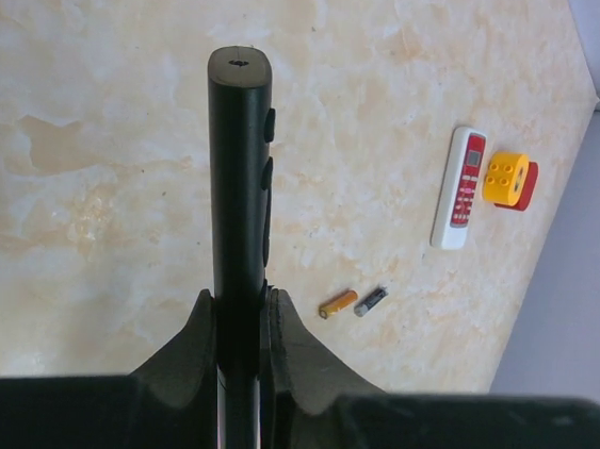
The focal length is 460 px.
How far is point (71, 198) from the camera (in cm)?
24.8
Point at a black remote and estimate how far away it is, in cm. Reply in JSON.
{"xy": [239, 144], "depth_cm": 9.7}
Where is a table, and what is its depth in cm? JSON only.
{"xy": [3, 197], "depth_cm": 22.6}
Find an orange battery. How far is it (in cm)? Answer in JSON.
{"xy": [338, 302], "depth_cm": 41.5}
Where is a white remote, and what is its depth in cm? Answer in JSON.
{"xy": [457, 187], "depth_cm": 49.2}
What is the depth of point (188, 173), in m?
0.291
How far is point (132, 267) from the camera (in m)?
0.281
